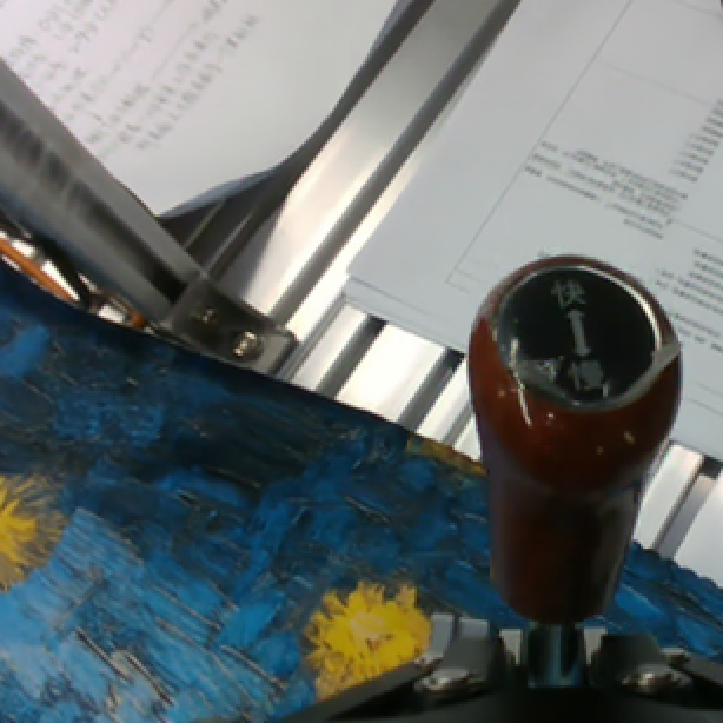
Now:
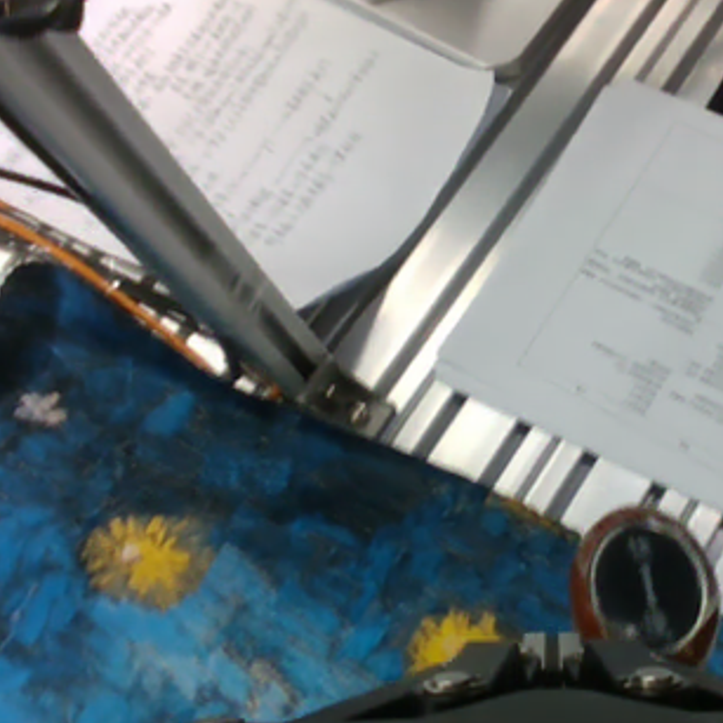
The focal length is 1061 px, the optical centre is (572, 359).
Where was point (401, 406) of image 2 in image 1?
[303, 336]
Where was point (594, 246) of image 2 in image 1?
[541, 137]
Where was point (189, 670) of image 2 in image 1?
[35, 661]
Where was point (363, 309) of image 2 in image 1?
[260, 224]
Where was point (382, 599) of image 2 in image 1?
[275, 570]
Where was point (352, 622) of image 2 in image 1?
[236, 600]
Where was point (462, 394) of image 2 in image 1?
[379, 319]
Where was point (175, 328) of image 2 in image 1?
[29, 252]
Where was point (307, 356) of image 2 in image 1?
[173, 274]
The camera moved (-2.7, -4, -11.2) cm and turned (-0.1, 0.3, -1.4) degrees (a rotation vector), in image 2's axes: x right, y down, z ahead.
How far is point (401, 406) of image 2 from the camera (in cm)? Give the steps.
Match in image 1: (303, 336)
Lens distortion: small
Corrected for the turn = (303, 336) rotated by (0.1, -0.3, 1.4) degrees = (298, 327)
Disparity in x = 298 - 401 = -103 px
Pixels from centre = 298 - 572 = -274 px
Depth = (focal length × move right - pixels from centre × move ahead) / disparity = (1061 × (-2.7) - (-274) × (-11.2)) / (-103) = (-2864.7 - 3068.8) / (-103) = -5933.5 / (-103) = 57.6 cm
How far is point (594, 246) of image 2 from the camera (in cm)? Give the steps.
Match in image 1: (541, 137)
Lens distortion: small
Corrected for the turn = (541, 137) rotated by (0.1, -0.3, 1.4) degrees = (541, 134)
Disparity in y = 134 - 246 = -112 px
Pixels from centre = 134 - 359 = -225 px
Depth = (focal length × move down - pixels from centre × move ahead) / disparity = (1061 × (-4) - (-225) × (-11.2)) / (-112) = (-4244 - 2520) / (-112) = -6764 / (-112) = 60.4 cm
